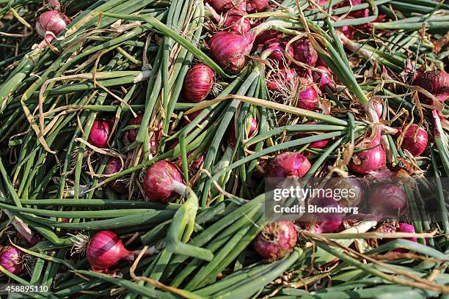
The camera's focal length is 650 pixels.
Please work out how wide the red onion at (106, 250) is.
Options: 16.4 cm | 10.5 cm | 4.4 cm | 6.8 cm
4.4 cm
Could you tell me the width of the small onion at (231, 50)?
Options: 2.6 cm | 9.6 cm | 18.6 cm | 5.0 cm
5.0 cm
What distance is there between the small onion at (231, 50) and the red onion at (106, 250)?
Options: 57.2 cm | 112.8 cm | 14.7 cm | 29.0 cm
29.0 cm
